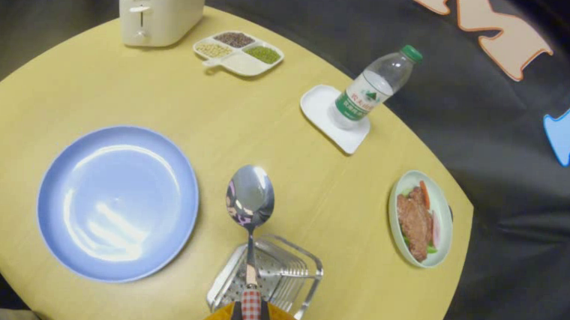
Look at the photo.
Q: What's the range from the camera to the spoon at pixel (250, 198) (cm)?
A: 18.5 centimeters
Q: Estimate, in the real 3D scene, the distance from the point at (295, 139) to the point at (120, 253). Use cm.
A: 31.8 centimeters
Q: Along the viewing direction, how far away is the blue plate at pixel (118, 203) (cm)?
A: 24.9 centimeters
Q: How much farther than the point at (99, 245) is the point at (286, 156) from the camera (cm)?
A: 16.4 centimeters
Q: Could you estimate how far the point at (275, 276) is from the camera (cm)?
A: 28.2 centimeters
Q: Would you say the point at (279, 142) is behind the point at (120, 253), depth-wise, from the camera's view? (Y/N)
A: Y
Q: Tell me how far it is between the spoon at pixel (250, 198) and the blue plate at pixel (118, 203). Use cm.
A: 19.0 centimeters
